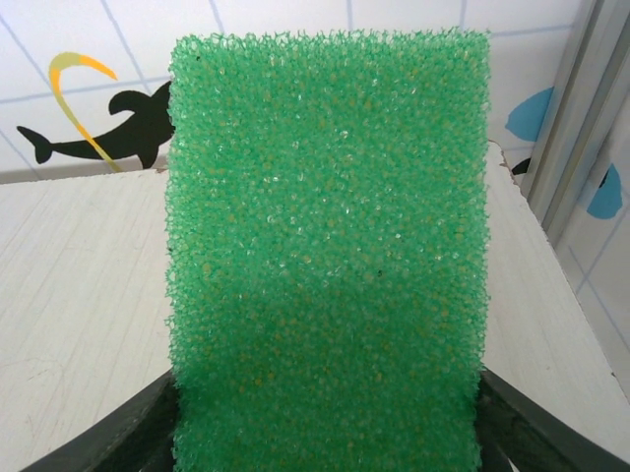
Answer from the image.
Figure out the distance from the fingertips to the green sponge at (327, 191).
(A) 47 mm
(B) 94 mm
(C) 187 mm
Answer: A
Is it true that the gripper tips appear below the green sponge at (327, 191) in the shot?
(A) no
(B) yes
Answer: B
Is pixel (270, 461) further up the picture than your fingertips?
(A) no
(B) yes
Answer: A
